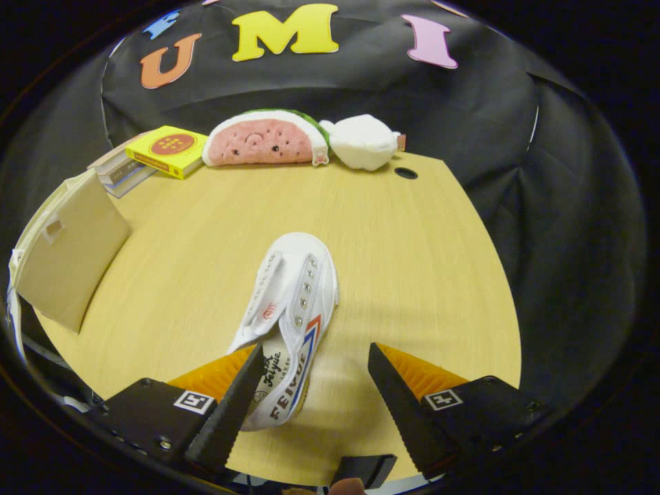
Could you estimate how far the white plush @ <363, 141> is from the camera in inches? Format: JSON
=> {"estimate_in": 15.1}
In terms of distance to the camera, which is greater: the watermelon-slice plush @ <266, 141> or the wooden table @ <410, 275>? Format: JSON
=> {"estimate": "watermelon-slice plush"}
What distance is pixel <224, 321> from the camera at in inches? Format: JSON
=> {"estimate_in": 8.7}
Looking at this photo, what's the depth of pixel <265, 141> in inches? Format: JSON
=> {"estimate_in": 15.9}
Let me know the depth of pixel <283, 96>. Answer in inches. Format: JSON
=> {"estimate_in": 20.7}
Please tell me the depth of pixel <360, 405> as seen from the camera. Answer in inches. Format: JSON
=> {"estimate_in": 6.5}
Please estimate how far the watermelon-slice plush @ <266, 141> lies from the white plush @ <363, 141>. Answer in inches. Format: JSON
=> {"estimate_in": 7.9}
